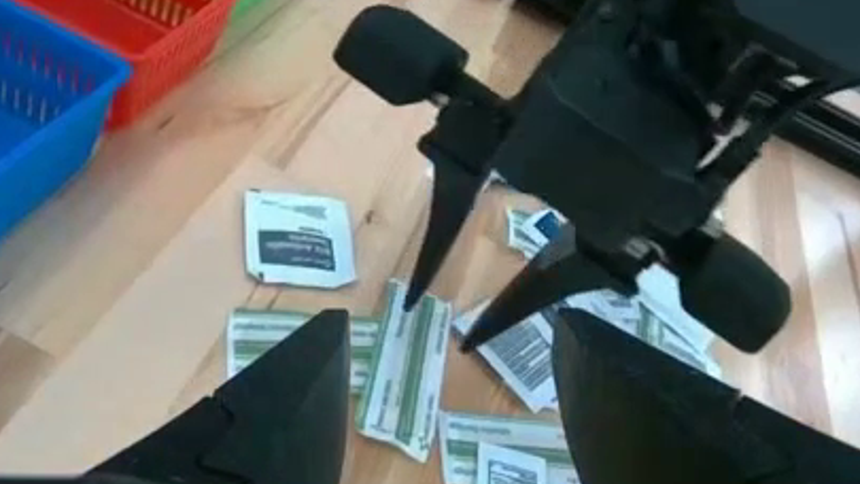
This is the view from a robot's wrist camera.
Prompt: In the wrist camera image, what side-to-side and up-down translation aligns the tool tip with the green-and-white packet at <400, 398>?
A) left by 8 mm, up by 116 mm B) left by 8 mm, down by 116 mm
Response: B

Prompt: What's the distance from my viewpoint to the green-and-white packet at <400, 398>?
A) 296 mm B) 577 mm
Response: A

